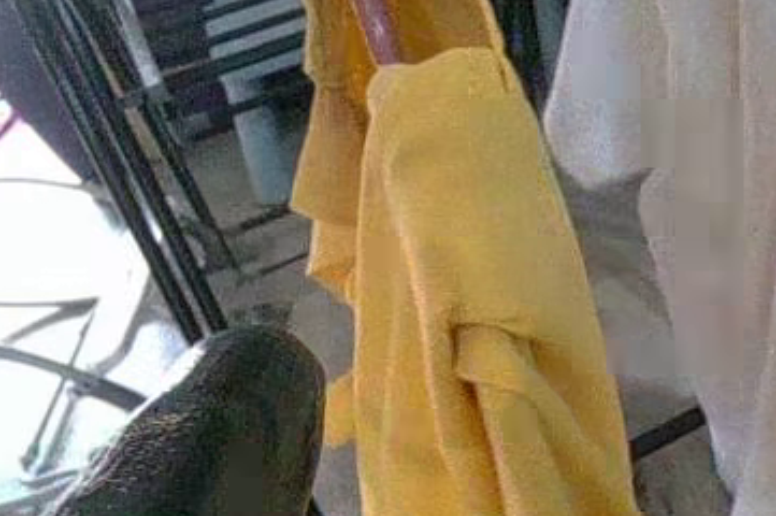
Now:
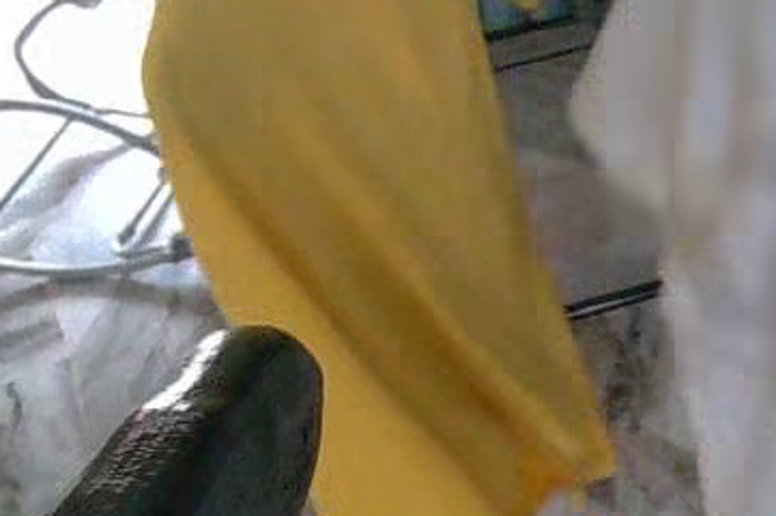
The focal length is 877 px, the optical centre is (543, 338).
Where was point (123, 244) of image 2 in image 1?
[28, 469]
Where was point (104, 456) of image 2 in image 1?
on the gripper
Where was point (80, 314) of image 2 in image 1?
out of view
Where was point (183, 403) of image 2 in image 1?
on the gripper
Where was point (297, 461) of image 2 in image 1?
on the gripper
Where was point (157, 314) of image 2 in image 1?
out of view
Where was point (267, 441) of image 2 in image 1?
on the gripper
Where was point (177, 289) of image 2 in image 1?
out of view
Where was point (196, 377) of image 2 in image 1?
on the gripper
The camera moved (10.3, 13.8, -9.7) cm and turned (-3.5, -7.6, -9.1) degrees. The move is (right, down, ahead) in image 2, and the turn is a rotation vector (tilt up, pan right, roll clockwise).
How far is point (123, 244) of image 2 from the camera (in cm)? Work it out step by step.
Match in image 1: (28, 469)
Lens distortion: small
Corrected for the turn = (28, 469) rotated by (3.5, 7.6, 9.1) degrees = (167, 340)
Parallax in y = 340 - 244 = 96 px
Pixels from centre = 340 - 338 = 2 px
Depth = (focal length * move down - pixels from centre * move ahead) / parallax = (877 * 13.8 - 2 * (-9.7)) / 96 = (12102.6 - (-19.4)) / 96 = 12122 / 96 = 126.3 cm
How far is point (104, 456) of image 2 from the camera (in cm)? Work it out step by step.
Match in image 1: it moves with the camera, so can't triangulate
Depth by eye: about 7.1 cm
